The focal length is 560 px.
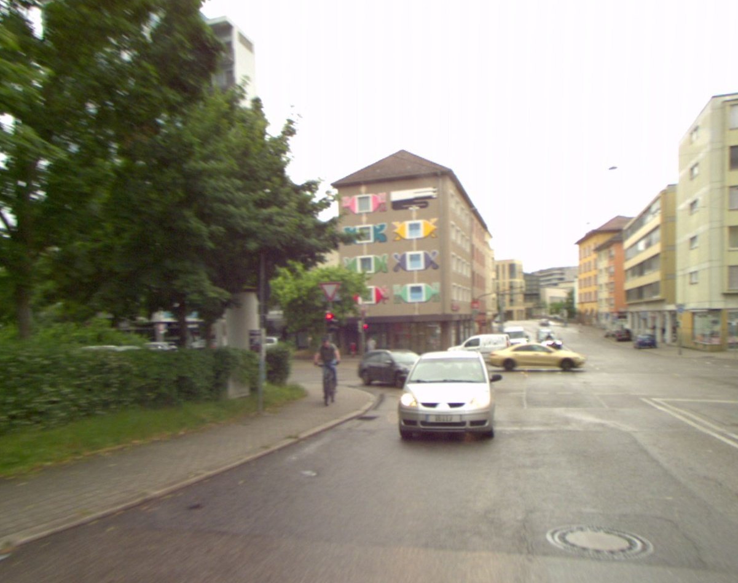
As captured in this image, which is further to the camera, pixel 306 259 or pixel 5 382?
pixel 306 259

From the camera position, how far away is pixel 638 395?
17.3m

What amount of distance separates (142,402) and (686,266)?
53511 mm

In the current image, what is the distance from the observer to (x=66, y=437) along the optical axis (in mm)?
8668

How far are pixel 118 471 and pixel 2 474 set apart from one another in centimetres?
137

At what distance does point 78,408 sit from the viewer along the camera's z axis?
955 cm

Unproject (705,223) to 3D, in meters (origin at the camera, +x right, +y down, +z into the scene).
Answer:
(26.86, -5.20, 46.98)

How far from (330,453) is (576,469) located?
3903 mm

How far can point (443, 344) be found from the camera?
4920cm

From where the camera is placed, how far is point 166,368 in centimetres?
1204

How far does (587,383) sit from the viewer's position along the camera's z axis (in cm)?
2177

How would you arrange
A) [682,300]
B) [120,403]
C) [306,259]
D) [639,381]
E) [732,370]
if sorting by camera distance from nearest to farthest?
[120,403]
[306,259]
[639,381]
[732,370]
[682,300]

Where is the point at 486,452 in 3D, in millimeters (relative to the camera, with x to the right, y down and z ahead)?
(1899, 2620, 8923)

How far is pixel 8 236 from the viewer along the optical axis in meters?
9.68

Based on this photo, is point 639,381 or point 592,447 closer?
point 592,447

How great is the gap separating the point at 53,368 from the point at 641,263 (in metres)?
76.8

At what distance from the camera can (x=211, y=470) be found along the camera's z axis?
7.63 m

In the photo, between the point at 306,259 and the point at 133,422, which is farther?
the point at 306,259

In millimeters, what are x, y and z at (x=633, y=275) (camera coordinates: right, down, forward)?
(36924, -1901, 81025)

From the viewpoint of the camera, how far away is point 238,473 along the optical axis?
7.63 meters

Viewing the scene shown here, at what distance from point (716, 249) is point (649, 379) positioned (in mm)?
26877

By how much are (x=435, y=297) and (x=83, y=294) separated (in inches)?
1552

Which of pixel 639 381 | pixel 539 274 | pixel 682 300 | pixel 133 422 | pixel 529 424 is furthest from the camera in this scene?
pixel 539 274
